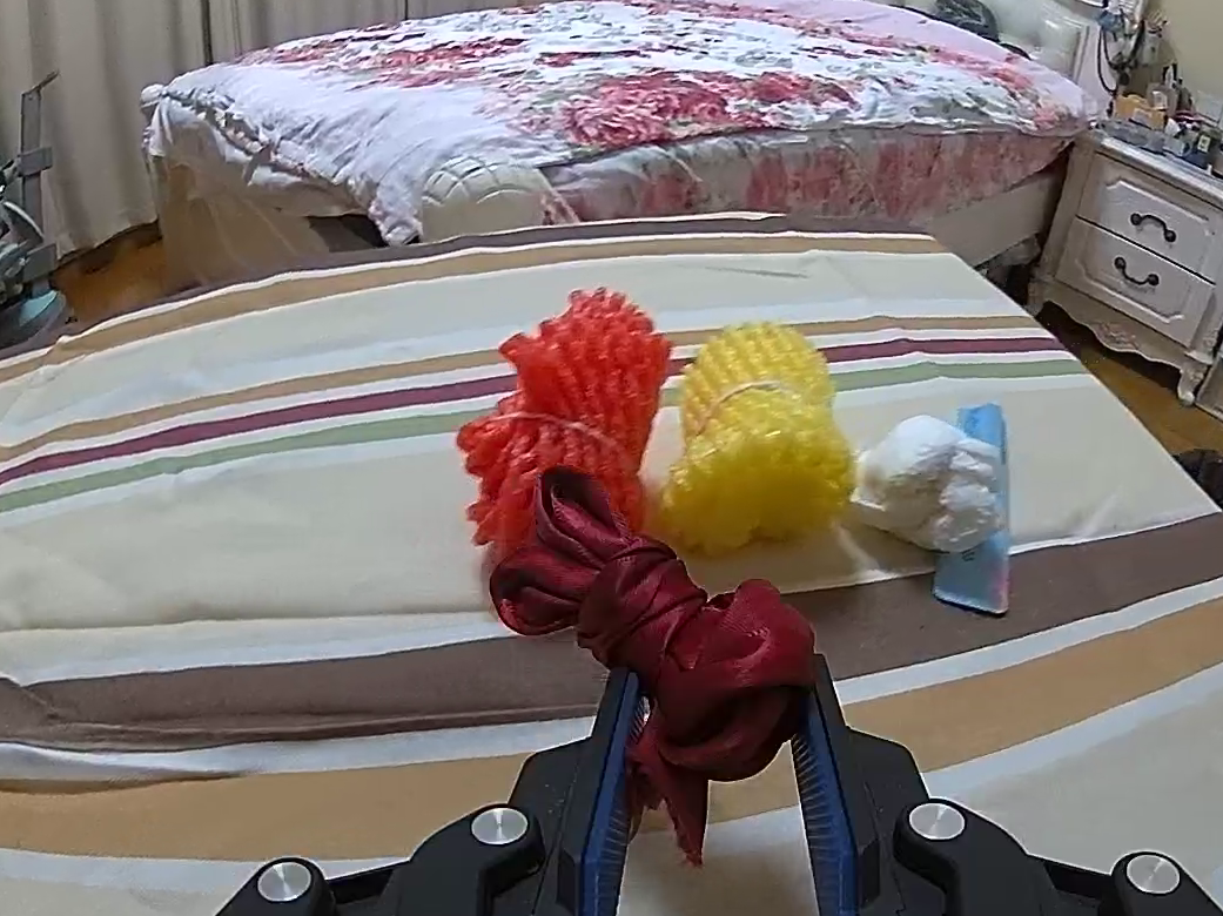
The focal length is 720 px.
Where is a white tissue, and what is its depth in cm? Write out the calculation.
Position in the image: (924, 480)
Edge pixels: (910, 540), (958, 429)
Span in pixels = √((958 - 910)² + (540 - 429)²) = 121 px
Real span ≈ 3.6 cm
Depth = focal length · real span / span in pixels = 720 · 3.6 / 121 = 21.4 cm
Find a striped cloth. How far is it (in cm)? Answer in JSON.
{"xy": [133, 613], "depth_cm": 17.0}
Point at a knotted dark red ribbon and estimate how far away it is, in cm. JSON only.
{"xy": [727, 666], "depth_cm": 10.1}
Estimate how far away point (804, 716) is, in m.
0.102
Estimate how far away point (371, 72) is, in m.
0.787
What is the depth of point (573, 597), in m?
0.123
